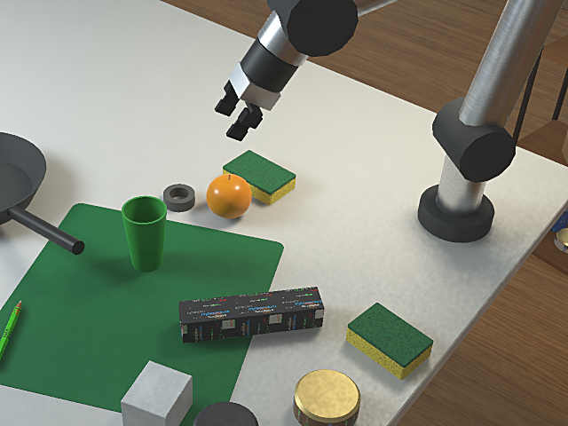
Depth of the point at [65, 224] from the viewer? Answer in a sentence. I'd estimate 1.36 m.
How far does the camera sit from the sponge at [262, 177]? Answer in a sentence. I'd estimate 1.44 m.
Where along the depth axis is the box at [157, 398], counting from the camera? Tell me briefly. Somewhere near 1.04 m.
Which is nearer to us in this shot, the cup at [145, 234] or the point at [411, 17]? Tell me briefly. Closer: the cup at [145, 234]
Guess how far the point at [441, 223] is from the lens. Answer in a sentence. It's roughly 1.37 m from the lens.
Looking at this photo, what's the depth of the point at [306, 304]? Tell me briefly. 1.20 m from the camera.
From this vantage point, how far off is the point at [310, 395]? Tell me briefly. 1.08 m or so.
